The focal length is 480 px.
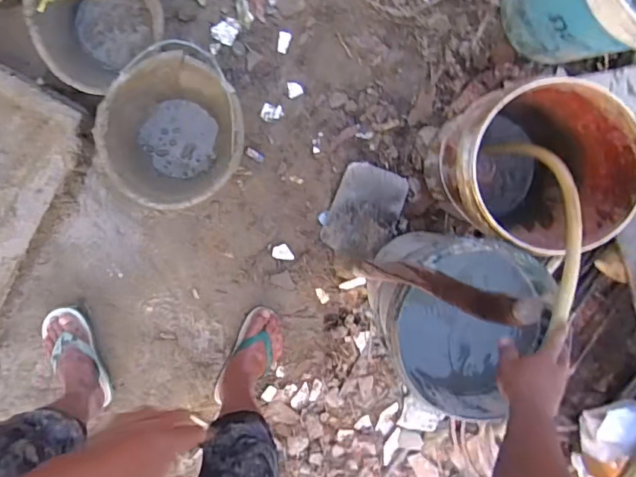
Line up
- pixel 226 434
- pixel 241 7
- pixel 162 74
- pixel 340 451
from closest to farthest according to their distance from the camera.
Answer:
1. pixel 226 434
2. pixel 162 74
3. pixel 241 7
4. pixel 340 451

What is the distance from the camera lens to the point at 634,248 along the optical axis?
3.483ft

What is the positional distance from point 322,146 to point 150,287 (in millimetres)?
547

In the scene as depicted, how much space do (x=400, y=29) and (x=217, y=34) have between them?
17.53 inches

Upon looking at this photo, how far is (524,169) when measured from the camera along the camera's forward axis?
116.0 cm

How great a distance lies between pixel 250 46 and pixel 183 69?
22.4cm

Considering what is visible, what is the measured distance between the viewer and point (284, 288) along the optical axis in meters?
1.204

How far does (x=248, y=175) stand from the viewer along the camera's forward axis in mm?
1152

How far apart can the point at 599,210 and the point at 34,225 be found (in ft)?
3.783

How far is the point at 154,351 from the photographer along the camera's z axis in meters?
1.208

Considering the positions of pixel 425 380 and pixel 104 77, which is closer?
pixel 425 380

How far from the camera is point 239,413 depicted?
0.951m

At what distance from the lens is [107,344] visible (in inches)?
46.62

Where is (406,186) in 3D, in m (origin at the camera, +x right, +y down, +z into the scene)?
(0.212, -0.132, 1.165)

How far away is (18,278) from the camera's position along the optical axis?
109.5cm

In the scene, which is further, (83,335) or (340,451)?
(340,451)

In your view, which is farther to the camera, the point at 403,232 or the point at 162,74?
the point at 403,232

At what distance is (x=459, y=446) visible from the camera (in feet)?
4.221

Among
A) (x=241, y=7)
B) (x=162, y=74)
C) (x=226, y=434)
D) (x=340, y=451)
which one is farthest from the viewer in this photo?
(x=340, y=451)

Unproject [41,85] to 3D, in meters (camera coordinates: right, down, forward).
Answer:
(-0.592, -0.328, 0.955)

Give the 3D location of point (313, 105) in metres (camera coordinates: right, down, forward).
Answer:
(-0.014, -0.332, 1.151)

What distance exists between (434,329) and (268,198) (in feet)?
1.597

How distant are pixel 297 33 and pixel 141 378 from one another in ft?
3.071
